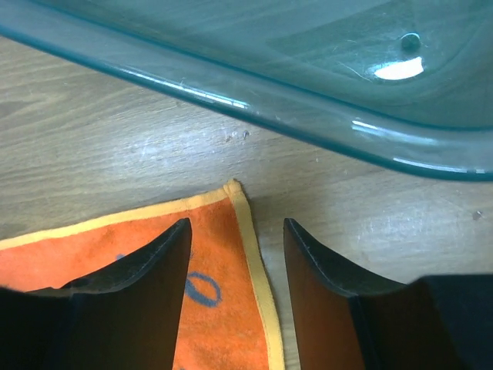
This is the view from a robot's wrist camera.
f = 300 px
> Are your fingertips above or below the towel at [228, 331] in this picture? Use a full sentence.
The fingertips appear above the towel at [228, 331] in the picture.
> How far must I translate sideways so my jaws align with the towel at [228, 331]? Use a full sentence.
The sideways correction needed to align the end effector with the towel at [228, 331] is 7 mm left.
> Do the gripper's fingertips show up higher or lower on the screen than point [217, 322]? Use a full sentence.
The gripper's fingertips are higher in the photo.
